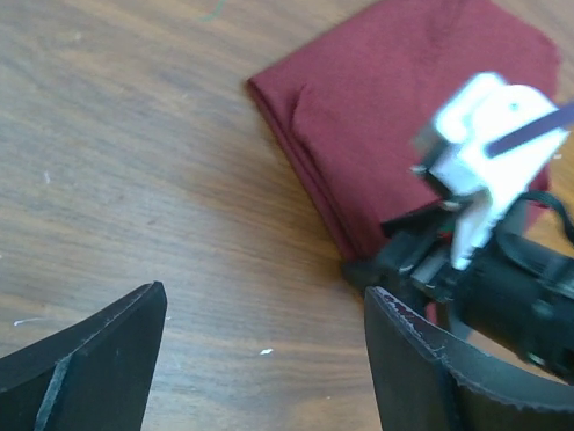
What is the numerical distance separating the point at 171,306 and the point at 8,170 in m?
0.115

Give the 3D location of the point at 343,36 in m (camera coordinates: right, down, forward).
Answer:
(0.041, -0.129, 0.327)

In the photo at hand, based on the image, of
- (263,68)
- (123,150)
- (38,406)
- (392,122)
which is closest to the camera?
(38,406)

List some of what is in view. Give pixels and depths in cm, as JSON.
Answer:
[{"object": "napkin", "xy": [396, 92], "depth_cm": 36.0}]

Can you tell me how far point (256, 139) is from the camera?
302mm

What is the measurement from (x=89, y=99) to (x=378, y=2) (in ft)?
0.744

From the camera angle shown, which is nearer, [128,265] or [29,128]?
[29,128]

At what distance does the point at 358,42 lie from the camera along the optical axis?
13.16 inches

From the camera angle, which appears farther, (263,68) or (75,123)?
(263,68)

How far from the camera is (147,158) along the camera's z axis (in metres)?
0.266

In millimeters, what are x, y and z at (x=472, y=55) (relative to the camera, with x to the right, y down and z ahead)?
(168, -145, 407)

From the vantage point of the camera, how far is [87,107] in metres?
0.250

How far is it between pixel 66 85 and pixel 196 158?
0.266 feet

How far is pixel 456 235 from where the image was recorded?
220 mm

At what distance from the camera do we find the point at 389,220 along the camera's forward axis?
0.333 meters

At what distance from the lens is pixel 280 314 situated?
312 millimetres

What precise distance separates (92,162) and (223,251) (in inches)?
3.71

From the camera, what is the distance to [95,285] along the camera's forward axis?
25.2 cm
